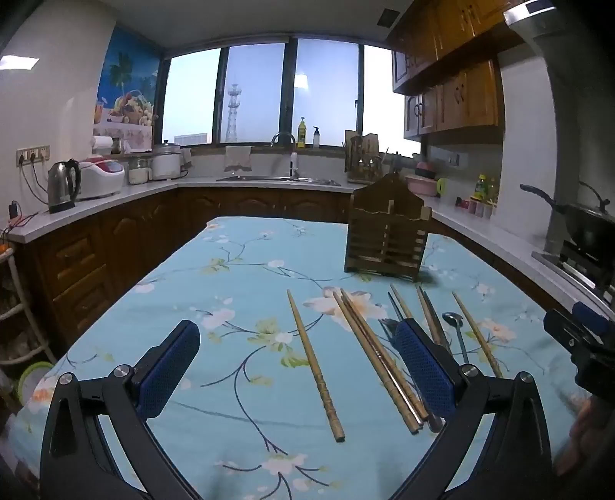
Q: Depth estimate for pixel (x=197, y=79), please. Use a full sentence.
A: The depth of pixel (x=197, y=79) is 171.9cm.
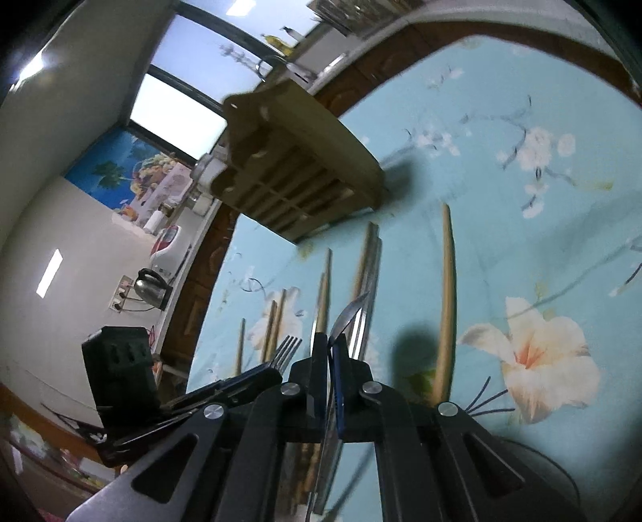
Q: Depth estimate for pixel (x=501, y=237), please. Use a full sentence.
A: The depth of pixel (x=501, y=237) is 11.9cm.
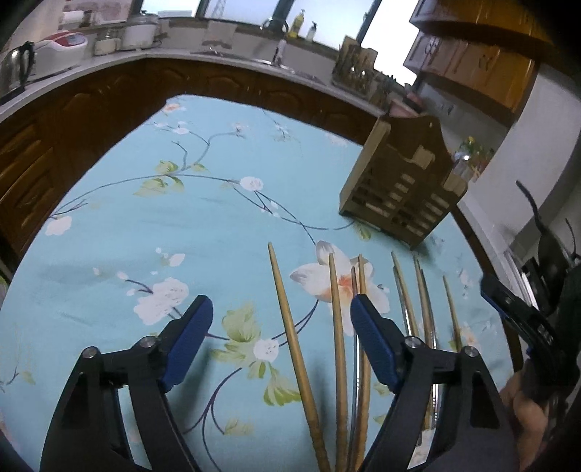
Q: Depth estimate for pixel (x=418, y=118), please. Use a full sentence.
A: The depth of pixel (x=418, y=118) is 23.3cm.
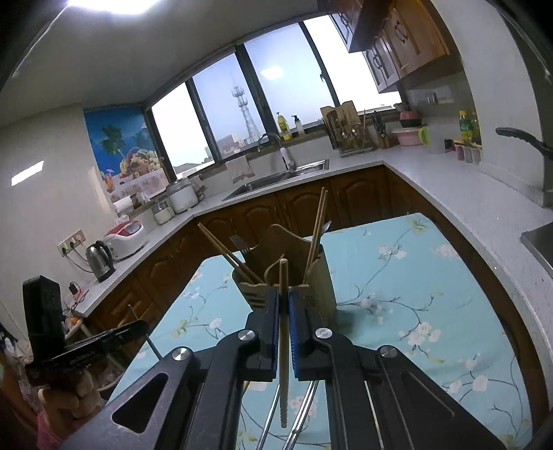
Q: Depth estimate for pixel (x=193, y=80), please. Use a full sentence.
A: The depth of pixel (x=193, y=80) is 169.8cm.
